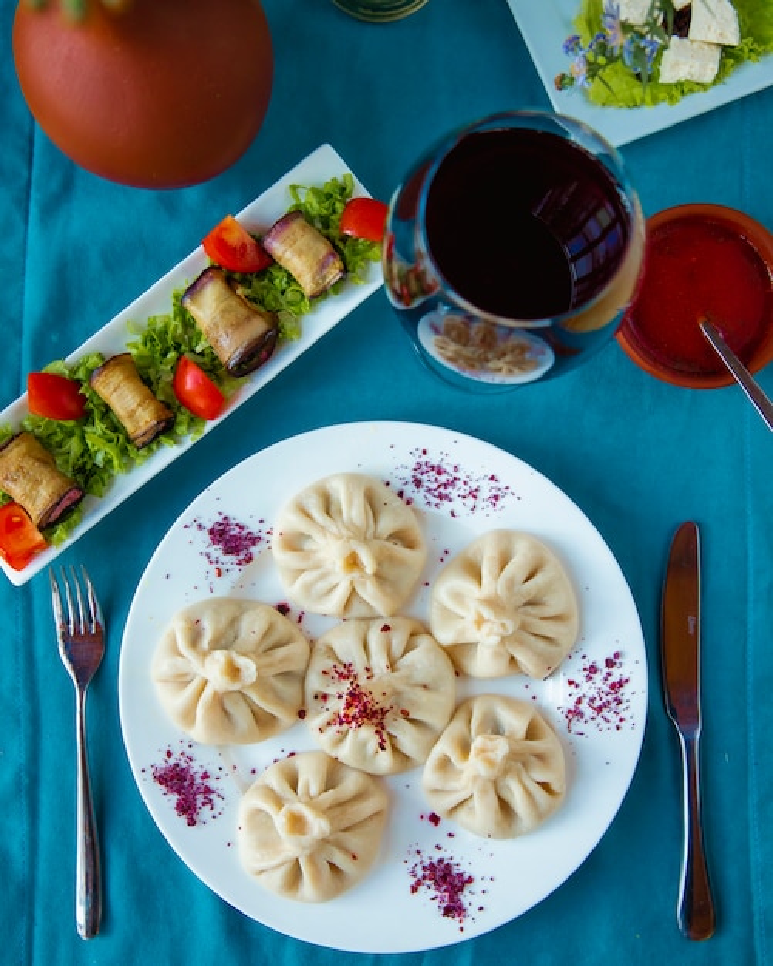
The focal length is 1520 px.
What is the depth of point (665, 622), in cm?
79.8
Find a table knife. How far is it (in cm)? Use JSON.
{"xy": [685, 722], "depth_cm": 79.3}
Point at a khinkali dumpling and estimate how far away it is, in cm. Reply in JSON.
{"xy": [230, 670], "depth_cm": 76.5}
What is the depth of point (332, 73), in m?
0.812
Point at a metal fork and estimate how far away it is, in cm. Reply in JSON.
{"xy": [81, 672], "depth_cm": 80.0}
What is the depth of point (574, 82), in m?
0.784
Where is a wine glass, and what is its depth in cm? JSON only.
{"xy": [513, 250], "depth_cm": 65.2}
